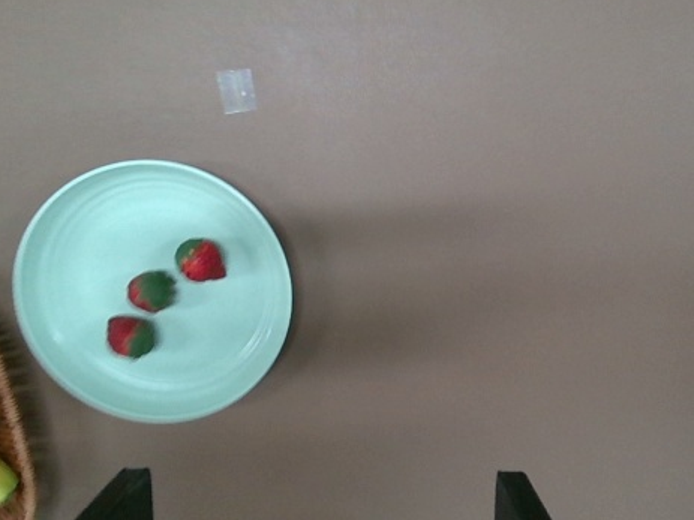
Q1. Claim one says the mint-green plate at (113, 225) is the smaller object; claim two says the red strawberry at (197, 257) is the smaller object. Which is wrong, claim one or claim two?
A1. Claim one.

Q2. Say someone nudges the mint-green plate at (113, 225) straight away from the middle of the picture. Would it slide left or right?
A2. Left.

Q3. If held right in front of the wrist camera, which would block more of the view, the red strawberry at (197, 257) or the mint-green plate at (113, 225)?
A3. The mint-green plate.

